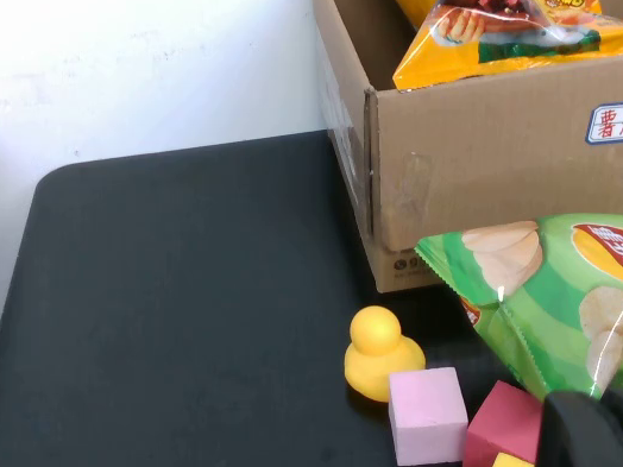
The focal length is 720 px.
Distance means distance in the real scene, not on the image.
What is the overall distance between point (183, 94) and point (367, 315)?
30.1cm

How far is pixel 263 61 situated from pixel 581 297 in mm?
362

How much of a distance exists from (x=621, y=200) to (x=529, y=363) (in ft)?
0.526

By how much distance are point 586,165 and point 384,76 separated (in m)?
0.215

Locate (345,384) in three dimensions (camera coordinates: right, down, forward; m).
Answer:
(0.020, 0.089, 0.421)

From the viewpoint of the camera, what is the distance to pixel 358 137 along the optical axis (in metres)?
0.429

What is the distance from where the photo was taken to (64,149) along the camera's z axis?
0.633 meters

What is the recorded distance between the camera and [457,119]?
0.396 metres

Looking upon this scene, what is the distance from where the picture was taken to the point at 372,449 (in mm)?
384

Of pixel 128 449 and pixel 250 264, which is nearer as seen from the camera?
pixel 128 449

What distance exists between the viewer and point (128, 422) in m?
0.413

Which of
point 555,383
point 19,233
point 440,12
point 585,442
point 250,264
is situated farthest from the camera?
point 19,233

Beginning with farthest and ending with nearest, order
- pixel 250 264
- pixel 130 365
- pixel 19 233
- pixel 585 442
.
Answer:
pixel 19 233 → pixel 250 264 → pixel 130 365 → pixel 585 442

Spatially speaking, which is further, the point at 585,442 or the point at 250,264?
the point at 250,264

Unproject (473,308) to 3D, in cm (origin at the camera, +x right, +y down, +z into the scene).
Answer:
(8.9, 4.1, 39.1)

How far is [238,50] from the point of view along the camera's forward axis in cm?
60.4

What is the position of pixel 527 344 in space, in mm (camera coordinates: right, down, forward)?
(106, 54, 352)

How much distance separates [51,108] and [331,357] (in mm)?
339

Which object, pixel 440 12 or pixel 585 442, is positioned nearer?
pixel 585 442

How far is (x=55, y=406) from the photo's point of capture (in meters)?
0.427

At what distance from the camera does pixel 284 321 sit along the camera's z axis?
0.467 m

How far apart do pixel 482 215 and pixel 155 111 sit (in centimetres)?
31.6

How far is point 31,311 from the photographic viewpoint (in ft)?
1.629
